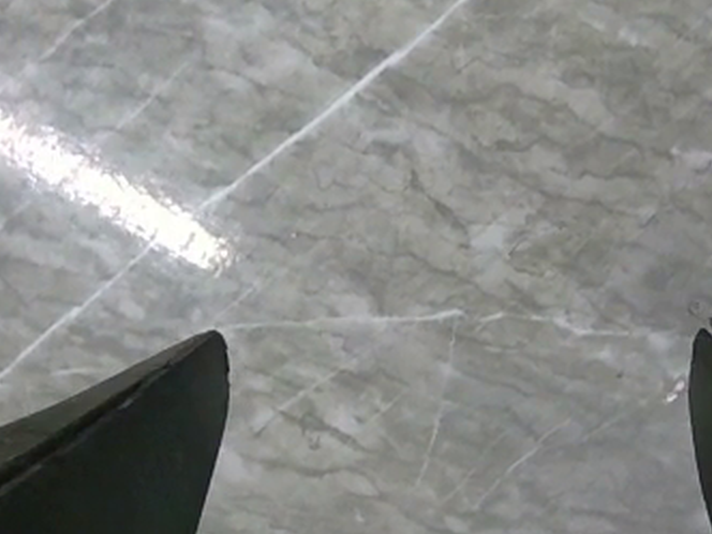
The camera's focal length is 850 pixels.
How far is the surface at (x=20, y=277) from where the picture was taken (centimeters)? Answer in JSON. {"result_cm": 32.4}
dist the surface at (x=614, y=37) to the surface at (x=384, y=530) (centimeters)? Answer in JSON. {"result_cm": 19.7}
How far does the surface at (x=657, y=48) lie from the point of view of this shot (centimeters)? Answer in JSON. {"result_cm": 27.3}
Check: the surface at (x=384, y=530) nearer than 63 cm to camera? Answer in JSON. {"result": true}
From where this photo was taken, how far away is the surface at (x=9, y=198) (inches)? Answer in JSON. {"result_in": 12.5}
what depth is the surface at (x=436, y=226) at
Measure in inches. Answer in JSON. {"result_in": 11.7}
